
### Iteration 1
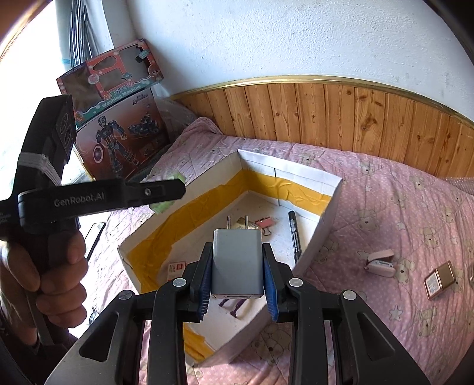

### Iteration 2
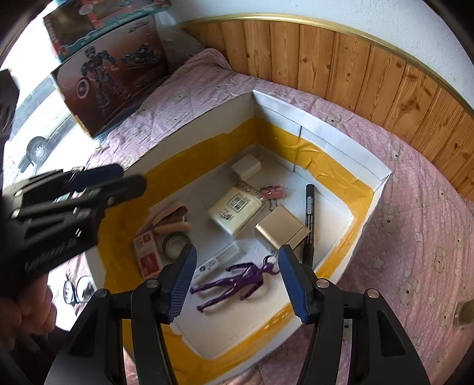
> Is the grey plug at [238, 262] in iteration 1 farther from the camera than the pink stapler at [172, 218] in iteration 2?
nope
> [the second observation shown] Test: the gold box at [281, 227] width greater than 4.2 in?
nope
